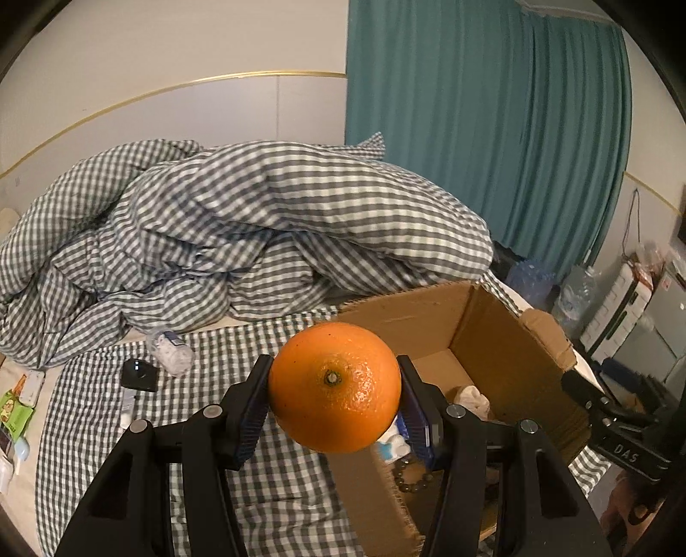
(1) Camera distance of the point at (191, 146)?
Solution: The camera is 47.5 cm from the point at (191, 146).
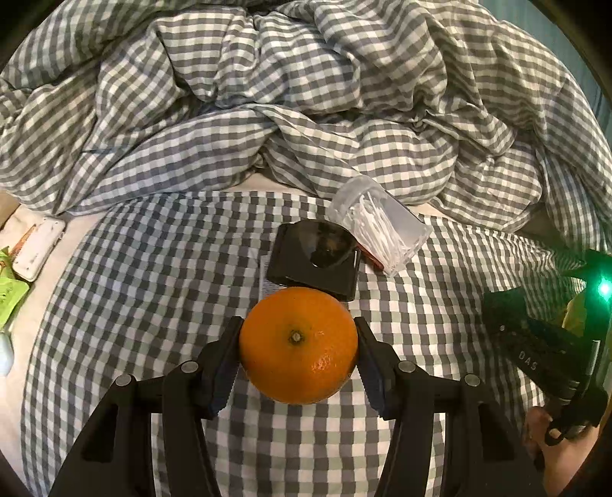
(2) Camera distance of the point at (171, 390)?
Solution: The camera is 6.1 cm from the point at (171, 390).
